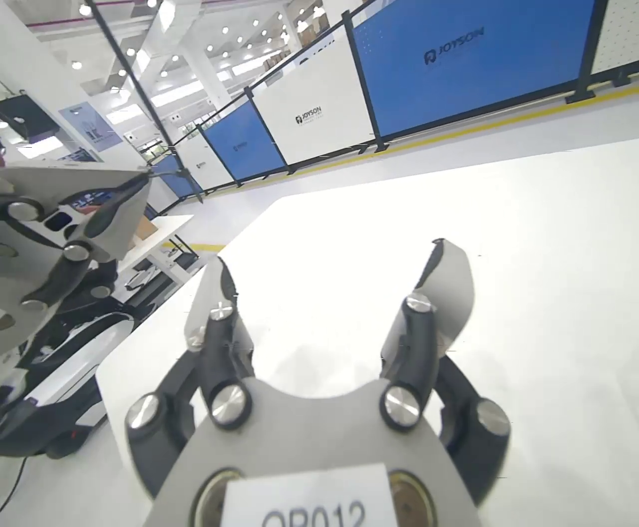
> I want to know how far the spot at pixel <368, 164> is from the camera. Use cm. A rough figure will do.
Around 219 cm.
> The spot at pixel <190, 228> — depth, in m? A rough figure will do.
Around 3.17 m.
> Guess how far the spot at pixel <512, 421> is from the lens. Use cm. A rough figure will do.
Around 15 cm.
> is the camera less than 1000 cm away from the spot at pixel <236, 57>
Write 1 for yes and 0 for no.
1
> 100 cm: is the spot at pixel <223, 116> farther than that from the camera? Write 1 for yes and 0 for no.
1
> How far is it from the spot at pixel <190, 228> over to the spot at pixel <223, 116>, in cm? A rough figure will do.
Around 160 cm.
